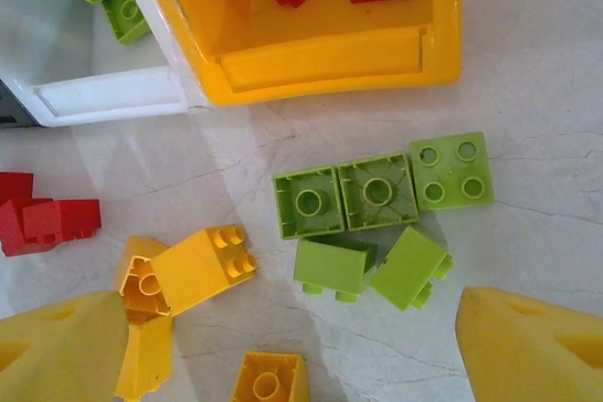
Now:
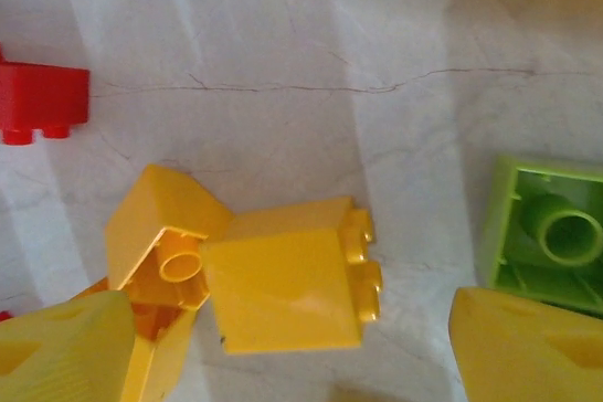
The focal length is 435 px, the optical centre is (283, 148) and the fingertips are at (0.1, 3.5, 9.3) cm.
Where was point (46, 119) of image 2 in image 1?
[78, 225]
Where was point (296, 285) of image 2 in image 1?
[194, 265]
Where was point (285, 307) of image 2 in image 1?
[192, 279]
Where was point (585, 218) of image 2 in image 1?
[310, 191]
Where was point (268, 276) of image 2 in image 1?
[182, 264]
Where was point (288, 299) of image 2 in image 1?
[193, 274]
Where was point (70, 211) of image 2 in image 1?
[96, 283]
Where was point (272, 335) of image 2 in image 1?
[190, 296]
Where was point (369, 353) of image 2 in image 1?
[266, 316]
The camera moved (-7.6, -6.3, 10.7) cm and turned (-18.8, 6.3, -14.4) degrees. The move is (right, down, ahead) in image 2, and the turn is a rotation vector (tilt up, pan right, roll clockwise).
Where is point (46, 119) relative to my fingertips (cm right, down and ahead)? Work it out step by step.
Same point in image 1: (78, 225)
Lens distortion: small
Corrected for the turn = (78, 225) rotated by (18.8, -6.3, 14.4) degrees = (17, 18)
Disparity in y = 18 - 119 = -101 px
Pixels from centre = 18 - 148 = -130 px
Depth = (focal length · move down - pixels from centre · move ahead) / disparity = (435 · (-6.3) - (-130) · 10.7) / (-101) = (-2740.5 - (-1391)) / (-101) = -1349.5 / (-101) = 13.4 cm
Right of the camera = (x - centre x) · depth / focal length = (46 - 283) · 13.4 / 435 = -7.3 cm
Down from the camera = (y - centre y) · depth / focal length = (119 - 148) · 13.4 / 435 = -0.9 cm
From the fingertips = (right, down, depth) - fingertips = (-7.3, -0.9, 13.4) - (0.1, 3.5, 9.3) = (-7.4, -4.4, 4.1) cm
Between the fingers? no
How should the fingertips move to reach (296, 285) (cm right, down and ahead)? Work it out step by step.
Same point in image 1: (194, 265)
Lens distortion: small
Corrected for the turn = (194, 265) rotated by (18.8, -6.3, 14.4) degrees = (137, 90)
Disparity in y = 90 - 285 = -195 px
Pixels from centre = 90 - 148 = -58 px
Depth = (focal length · move down - pixels from centre · move ahead) / disparity = (435 · (-6.3) - (-58) · 10.7) / (-195) = (-2740.5 - (-620.6)) / (-195) = -2119.9 / (-195) = 10.9 cm
Right of the camera = (x - centre x) · depth / focal length = (296 - 283) · 10.9 / 435 = 0.3 cm
Down from the camera = (y - centre y) · depth / focal length = (285 - 148) · 10.9 / 435 = 3.4 cm
From the fingertips = (right, down, depth) - fingertips = (0.3, 3.4, 10.9) - (0.1, 3.5, 9.3) = (0.2, -0.1, 1.6) cm
Between the fingers? maybe
